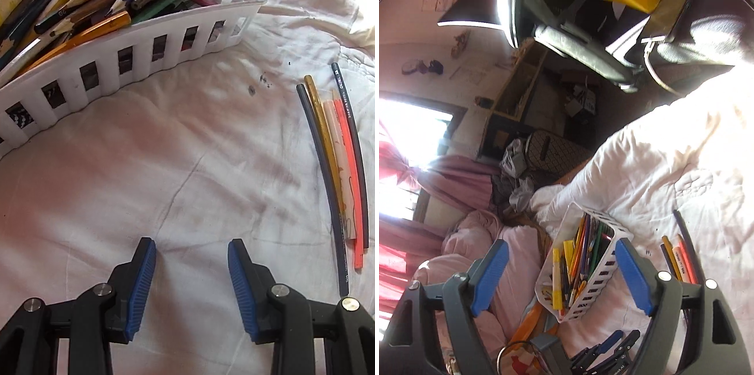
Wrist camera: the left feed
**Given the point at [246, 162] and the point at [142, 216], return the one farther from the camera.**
The point at [246, 162].

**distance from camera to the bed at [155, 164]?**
Roughly 14.2 cm.

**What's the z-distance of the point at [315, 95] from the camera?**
Roughly 17.5 cm.

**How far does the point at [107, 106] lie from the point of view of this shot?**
Roughly 14.9 cm.

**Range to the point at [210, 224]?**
Roughly 13.9 cm.

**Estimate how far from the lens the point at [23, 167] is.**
Roughly 12.9 cm.

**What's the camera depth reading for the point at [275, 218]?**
Roughly 15.1 cm.

